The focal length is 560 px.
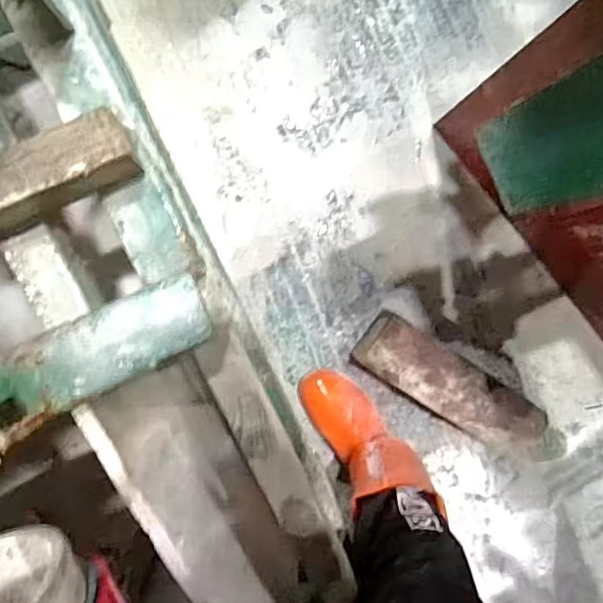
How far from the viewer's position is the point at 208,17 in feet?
2.657

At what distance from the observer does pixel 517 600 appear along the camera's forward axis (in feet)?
2.972

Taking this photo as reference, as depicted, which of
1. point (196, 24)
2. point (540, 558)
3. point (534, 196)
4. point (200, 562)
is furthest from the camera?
point (540, 558)

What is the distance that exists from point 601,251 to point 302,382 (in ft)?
1.448

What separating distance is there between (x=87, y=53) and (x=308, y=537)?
0.455 meters

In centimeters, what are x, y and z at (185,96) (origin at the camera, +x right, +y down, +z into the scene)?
(-16.7, -29.4, 81.0)

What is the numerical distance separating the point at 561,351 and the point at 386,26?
1.851 ft

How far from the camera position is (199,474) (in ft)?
1.708

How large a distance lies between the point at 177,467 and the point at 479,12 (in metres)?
0.760

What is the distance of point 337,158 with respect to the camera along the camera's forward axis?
2.742 ft

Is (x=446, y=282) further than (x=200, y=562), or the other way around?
(x=446, y=282)

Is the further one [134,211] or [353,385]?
[353,385]

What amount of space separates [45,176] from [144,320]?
12.1 cm

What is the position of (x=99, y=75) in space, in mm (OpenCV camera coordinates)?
(-160, -178, 446)

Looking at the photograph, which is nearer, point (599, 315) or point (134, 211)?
point (134, 211)

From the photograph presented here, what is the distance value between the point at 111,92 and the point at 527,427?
2.275 ft

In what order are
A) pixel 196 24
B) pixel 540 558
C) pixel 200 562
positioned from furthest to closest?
1. pixel 540 558
2. pixel 196 24
3. pixel 200 562

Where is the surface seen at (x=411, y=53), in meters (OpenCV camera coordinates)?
(0.162, -0.366, 0.833)

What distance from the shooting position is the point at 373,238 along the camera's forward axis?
85.3 cm

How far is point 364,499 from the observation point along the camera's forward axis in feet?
2.228

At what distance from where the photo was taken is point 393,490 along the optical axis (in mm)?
651

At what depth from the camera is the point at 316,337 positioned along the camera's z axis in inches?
33.72

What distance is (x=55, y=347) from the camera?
360 millimetres
